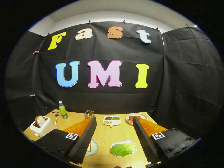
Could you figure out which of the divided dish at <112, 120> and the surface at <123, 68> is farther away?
the surface at <123, 68>
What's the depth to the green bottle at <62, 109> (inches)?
22.6 inches
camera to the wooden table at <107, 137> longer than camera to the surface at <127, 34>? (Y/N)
N
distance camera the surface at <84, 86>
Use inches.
30.3 inches
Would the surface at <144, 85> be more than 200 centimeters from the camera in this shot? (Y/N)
N
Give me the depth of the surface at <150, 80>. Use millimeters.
820 millimeters
